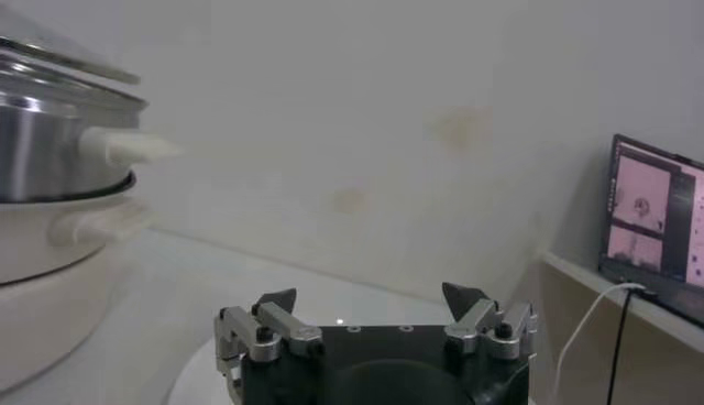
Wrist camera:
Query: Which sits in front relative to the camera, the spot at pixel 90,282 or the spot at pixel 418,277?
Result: The spot at pixel 90,282
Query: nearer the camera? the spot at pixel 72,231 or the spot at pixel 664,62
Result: The spot at pixel 72,231
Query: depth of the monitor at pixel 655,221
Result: 64.7 centimetres
